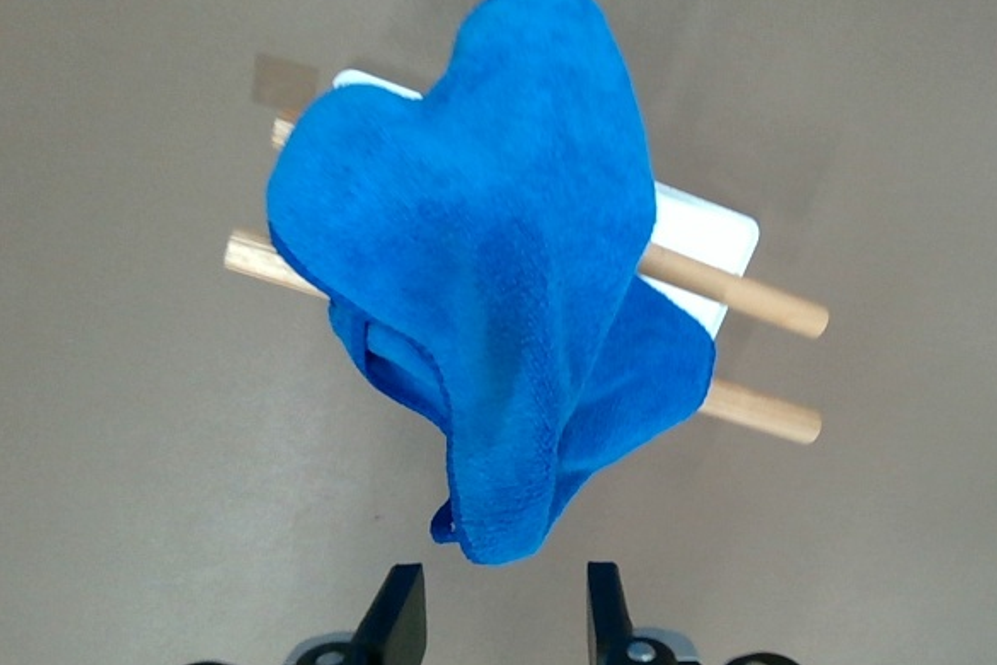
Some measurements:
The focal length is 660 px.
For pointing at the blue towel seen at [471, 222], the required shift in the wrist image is up.
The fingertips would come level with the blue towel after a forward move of 0.030 m.
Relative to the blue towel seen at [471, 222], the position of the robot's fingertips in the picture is lower.
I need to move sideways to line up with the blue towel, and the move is 0.011 m to the left.
